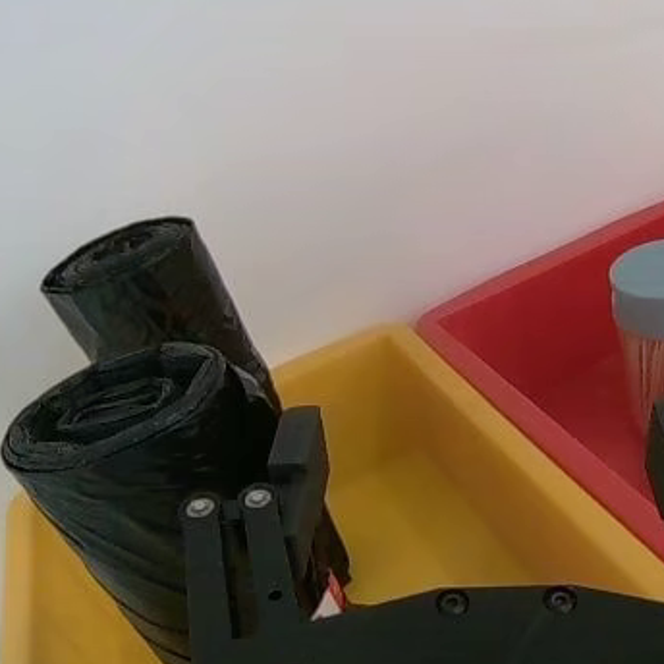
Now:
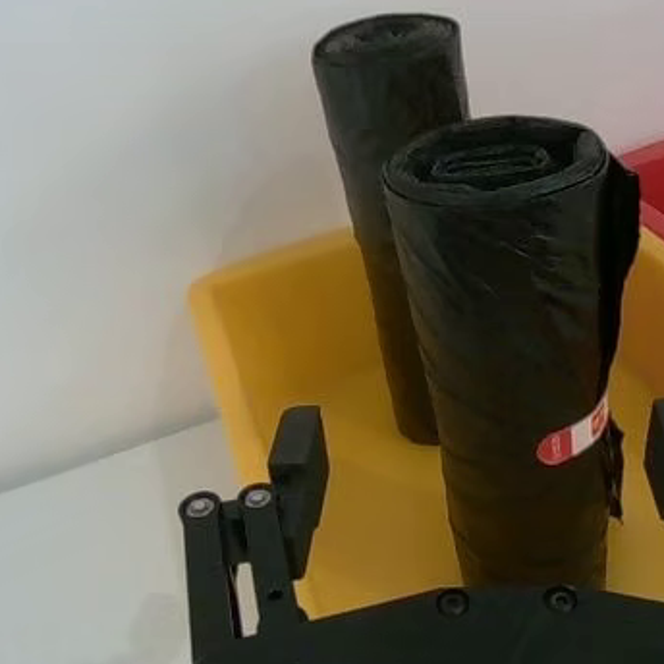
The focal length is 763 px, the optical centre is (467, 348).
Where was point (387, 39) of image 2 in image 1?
[121, 253]
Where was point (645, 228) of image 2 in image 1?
[466, 383]
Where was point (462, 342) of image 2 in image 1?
[120, 589]
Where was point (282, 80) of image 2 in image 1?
hidden
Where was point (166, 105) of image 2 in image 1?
out of view
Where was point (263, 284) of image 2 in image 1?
hidden
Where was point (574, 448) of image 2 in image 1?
out of view
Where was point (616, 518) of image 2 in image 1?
out of view
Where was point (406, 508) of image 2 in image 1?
out of view
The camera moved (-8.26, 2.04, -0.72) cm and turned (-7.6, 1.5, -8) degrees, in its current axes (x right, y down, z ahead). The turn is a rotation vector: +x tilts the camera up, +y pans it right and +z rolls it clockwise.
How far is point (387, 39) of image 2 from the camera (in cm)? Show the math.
Match in image 1: (121, 253)
Lens distortion: small
Without the rotation = (121, 253) rotated by (7.6, -1.5, 8) degrees = (110, 95)
Disparity in x = 110 − 387 = -277 px
Pixels from centre = 110 − 467 = -357 px
Depth = (focal length × move right − pixels from centre × move ahead) ÷ disparity = (763 × (-8.26) − (-357) × (-0.72)) ÷ (-277) = (-6302.38 − 257.04) ÷ (-277) = -6559.42 ÷ (-277) = 23.7 cm
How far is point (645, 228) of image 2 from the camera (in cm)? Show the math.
Match in image 1: (466, 383)
Lens distortion: small
Without the rotation = (466, 383) rotated by (7.6, -1.5, 8) degrees = (448, 280)
Disparity in x = 448 − 645 = -197 px
Pixels from centre = 448 − 467 = -19 px
Depth = (focal length × move right − pixels from centre × move ahead) ÷ disparity = (763 × (-8.26) − (-19) × (-0.72)) ÷ (-197) = (-6302.38 − 13.68) ÷ (-197) = -6316.06 ÷ (-197) = 32.1 cm
